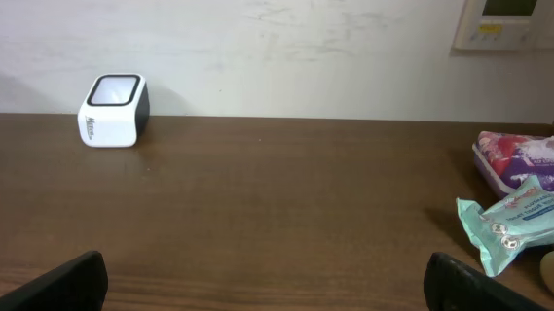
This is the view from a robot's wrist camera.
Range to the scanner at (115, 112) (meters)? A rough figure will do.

approx. 0.48 meters

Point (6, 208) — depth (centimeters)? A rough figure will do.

approx. 36 centimeters

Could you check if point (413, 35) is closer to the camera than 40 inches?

yep

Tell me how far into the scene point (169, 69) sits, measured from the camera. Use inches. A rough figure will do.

approx. 23 inches

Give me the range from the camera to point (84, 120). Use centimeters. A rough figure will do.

approx. 48 centimeters

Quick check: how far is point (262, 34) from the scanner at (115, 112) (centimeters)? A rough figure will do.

approx. 28 centimeters

